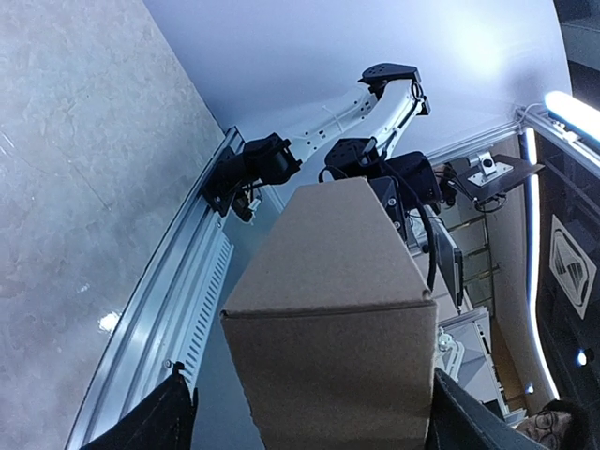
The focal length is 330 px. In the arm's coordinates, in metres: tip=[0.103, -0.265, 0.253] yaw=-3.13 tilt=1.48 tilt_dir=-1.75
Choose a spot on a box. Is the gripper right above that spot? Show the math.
Box: pixel (328, 316)
Where the gripper would land: (21, 408)
Error right in the picture ≈ -0.036 m (measured in the arm's xy plane; from this camera angle, the point appears right of the landing spot)
Error up in the picture ≈ -0.002 m
Picture right, in the arm's axes = (cos(yaw), sin(yaw)) = (cos(-3.13), sin(-3.13)) = (-1.000, -0.012)
Picture up, in the arm's axes = (-sin(yaw), cos(yaw)) = (0.012, -1.000)
Move = error right * picture right + error up * picture up = -0.036 * (-1.000, -0.012) + (-0.002) * (0.012, -1.000) = (0.036, 0.002) m
New position = tip + move = (0.103, -0.265) + (0.036, 0.002) = (0.139, -0.263) m
Length of the move = sqrt(0.036^2 + 0.002^2) = 0.036 m
Lined up (within 0.02 m)? 0.036 >= 0.02, so no
